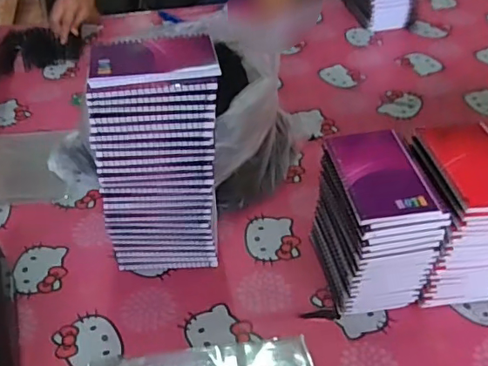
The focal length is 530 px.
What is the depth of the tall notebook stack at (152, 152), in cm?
63.1
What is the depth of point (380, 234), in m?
0.569
